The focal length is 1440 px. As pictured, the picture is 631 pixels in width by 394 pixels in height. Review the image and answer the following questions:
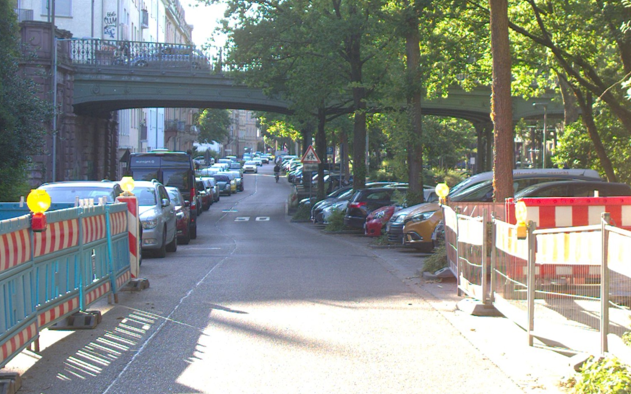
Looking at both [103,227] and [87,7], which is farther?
[87,7]

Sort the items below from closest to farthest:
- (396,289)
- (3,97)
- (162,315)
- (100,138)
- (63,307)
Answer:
(63,307) < (162,315) < (396,289) < (3,97) < (100,138)

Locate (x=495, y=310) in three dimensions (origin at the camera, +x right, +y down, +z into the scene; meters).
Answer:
(1.87, 1.18, 15.09)

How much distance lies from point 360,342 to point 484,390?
2.83 metres

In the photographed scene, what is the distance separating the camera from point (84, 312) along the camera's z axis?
1338 centimetres

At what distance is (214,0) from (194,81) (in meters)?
22.7

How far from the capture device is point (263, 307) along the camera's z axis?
51.4 feet

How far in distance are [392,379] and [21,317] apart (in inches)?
107

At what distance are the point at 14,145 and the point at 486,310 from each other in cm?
2366

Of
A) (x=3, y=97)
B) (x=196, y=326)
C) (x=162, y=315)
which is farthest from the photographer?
(x=3, y=97)

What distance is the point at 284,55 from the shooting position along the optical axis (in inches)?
1964

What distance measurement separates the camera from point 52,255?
12.1 meters

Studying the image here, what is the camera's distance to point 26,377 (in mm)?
9480

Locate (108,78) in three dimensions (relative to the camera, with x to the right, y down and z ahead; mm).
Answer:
(-8890, -5055, 61935)

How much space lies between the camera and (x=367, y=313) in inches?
594

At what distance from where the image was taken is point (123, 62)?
2897 inches

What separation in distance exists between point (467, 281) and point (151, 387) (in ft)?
35.6

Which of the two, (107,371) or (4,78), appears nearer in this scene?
(107,371)

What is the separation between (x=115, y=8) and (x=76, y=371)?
68.8m

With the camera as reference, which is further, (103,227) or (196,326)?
(103,227)

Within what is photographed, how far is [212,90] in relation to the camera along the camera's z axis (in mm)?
65176

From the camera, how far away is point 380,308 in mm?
15843

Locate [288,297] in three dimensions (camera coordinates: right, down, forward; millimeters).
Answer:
(-321, 1170, 16860)
